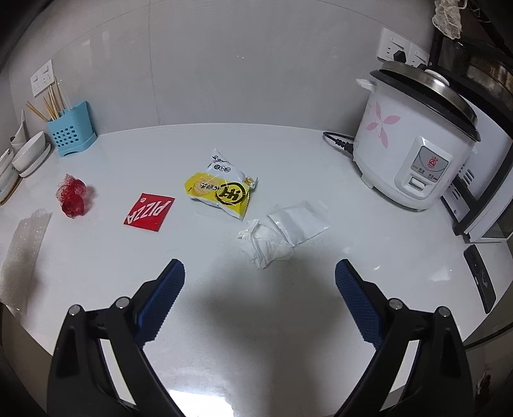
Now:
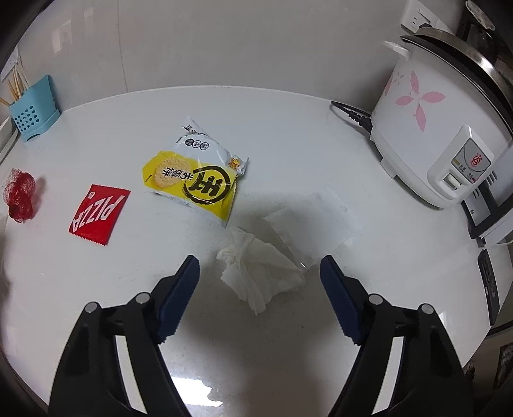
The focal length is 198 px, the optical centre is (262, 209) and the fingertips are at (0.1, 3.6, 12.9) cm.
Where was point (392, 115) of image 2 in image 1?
[364, 139]
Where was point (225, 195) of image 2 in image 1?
[242, 200]
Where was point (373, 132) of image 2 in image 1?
[354, 154]
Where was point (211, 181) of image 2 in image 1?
[233, 192]
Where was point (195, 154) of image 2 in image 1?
[221, 175]
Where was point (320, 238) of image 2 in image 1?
[306, 227]
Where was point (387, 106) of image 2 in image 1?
[362, 132]
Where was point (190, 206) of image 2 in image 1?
[219, 207]
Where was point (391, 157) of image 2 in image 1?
[367, 171]
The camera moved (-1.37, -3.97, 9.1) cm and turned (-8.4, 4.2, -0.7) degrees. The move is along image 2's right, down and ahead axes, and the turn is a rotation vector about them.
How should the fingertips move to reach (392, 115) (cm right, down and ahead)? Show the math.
In image 1: (364, 139)
Lens distortion: too large to triangulate
Estimated depth ≈ 20.5 cm
Right of the camera ≈ 17.9 cm
Down from the camera ≈ -12.8 cm
From the fingertips = (right, down, depth) - fingertips = (17.9, -12.8, 20.5) - (0.1, 3.6, 12.9) = (17.8, -16.4, 7.6) cm
Is that point where the fingertips would close? no
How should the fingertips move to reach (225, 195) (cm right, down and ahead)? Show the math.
In image 1: (242, 200)
Lens distortion: small
Without the rotation = (242, 200) rotated by (8.4, -4.2, 0.7) degrees = (227, 170)
Disparity in y = 170 - 195 = -25 px
Pixels from centre = 170 - 209 = -39 px
Depth = (focal length * move down - pixels from centre * move ahead) / disparity = (198 * (-3.97) - (-39) * 9.1) / (-25) = (-786.06 - (-354.9)) / (-25) = -431.16 / (-25) = 17.2 cm
Right of the camera = (x - centre x) * depth / focal length = (225 - 262) * 17.2 / 198 = -3.2 cm
Down from the camera = (y - centre y) * depth / focal length = (195 - 209) * 17.2 / 198 = -1.2 cm
From the fingertips = (right, down, depth) - fingertips = (-3.2, -1.2, 17.2) - (0.1, 3.6, 12.9) = (-3.3, -4.8, 4.3) cm
Is that point where the fingertips would close? no
